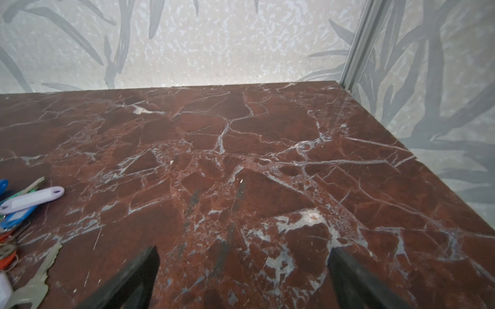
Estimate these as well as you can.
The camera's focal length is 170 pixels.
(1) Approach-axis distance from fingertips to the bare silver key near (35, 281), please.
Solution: The along-axis distance from the fingertips to the bare silver key near (35, 281) works out to 1.1 in.
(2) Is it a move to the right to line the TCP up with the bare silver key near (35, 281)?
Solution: No.
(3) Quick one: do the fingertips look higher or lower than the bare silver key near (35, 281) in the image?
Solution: In the image, the fingertips appear higher than the bare silver key near (35, 281).
